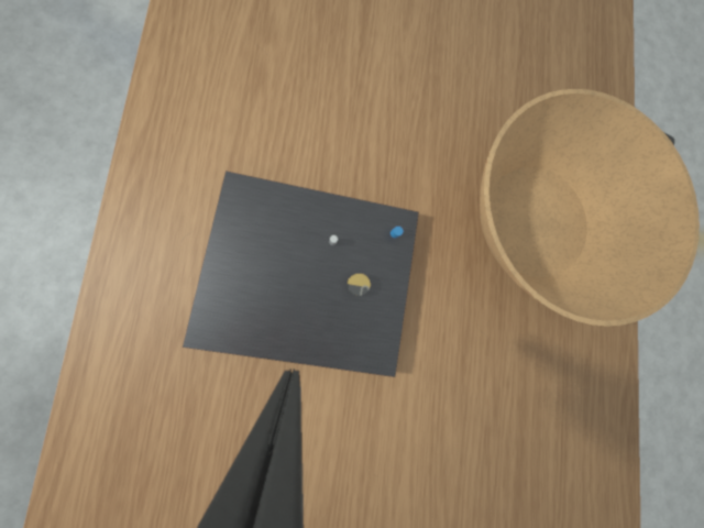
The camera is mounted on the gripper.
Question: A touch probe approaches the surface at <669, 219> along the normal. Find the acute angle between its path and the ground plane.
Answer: 28°

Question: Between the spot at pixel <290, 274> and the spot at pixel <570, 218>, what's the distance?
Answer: 14 inches

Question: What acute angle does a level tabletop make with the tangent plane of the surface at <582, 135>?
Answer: 57°

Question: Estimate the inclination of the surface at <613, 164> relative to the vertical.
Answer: 33°

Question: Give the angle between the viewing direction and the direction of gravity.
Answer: 9°

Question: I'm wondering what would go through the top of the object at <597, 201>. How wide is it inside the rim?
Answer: 9 inches

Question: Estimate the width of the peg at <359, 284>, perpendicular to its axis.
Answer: 1 inch

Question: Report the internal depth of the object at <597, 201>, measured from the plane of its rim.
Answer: 3 inches

